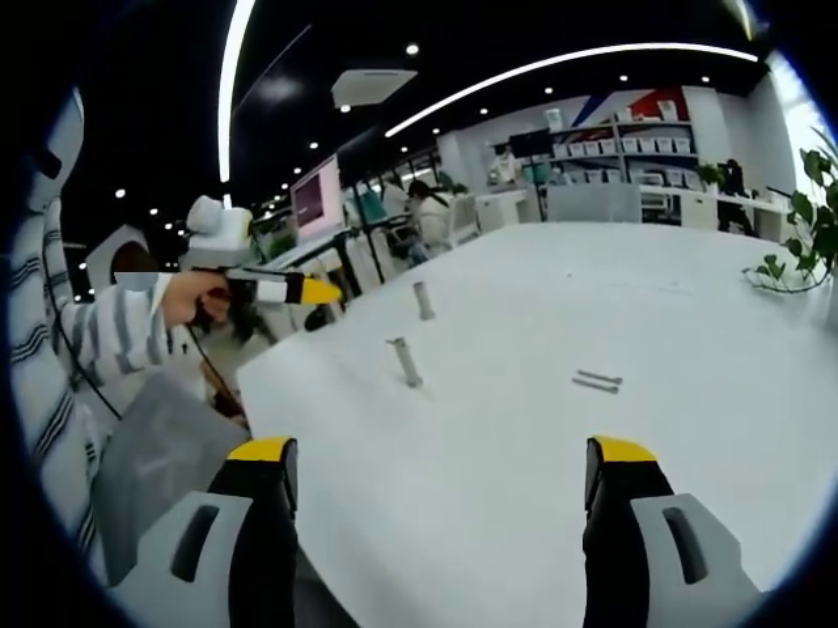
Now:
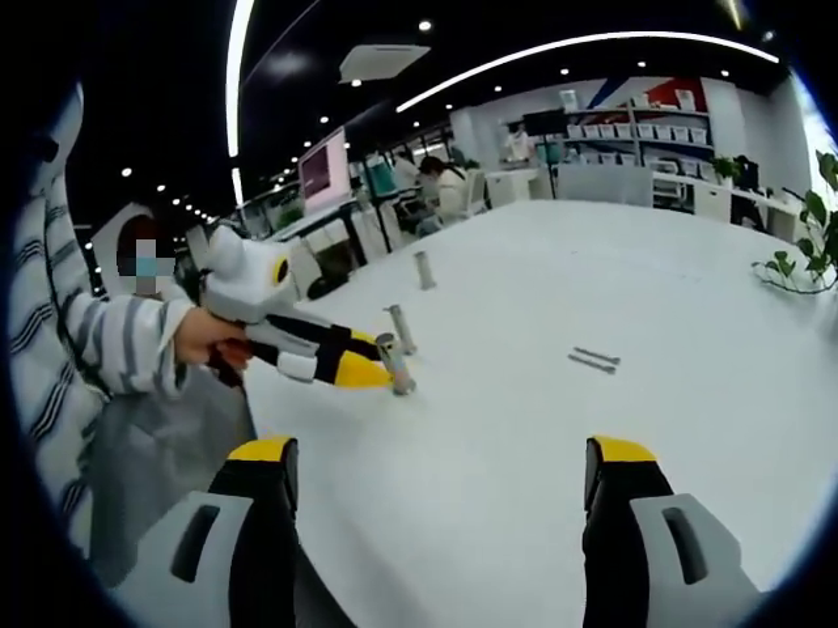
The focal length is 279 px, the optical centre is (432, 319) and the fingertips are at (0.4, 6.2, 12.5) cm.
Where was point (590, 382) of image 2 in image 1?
[592, 403]
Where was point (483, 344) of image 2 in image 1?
[486, 372]
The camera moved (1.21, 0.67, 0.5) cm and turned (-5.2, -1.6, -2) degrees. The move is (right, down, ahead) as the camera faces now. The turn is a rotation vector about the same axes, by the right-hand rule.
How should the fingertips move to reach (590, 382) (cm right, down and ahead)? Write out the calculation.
Same point in image 1: (592, 403)
Lens distortion: too large to triangulate
Estimated depth ≈ 22.2 cm
Right of the camera ≈ 14.5 cm
Down from the camera ≈ 5.8 cm
From the fingertips = (right, down, depth) - fingertips = (14.5, 5.8, 22.2) - (0.4, 6.2, 12.5) = (14.1, -0.4, 9.7) cm
Would the fingertips close on that exact spot? no
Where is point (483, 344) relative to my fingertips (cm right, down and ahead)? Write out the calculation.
Same point in image 1: (486, 372)
Lens distortion: small
Corrected for the turn = (486, 372) rotated by (5.2, 1.6, 2) degrees = (492, 348)
Shift in x = 492 - 483 = 9 px, too small to triangulate
Estimated depth ≈ 31.5 cm
Right of the camera ≈ 5.9 cm
Down from the camera ≈ 2.9 cm
From the fingertips = (right, down, depth) - fingertips = (5.9, 2.9, 31.5) - (0.4, 6.2, 12.5) = (5.5, -3.3, 19.0) cm
Would the fingertips close on that exact spot? no
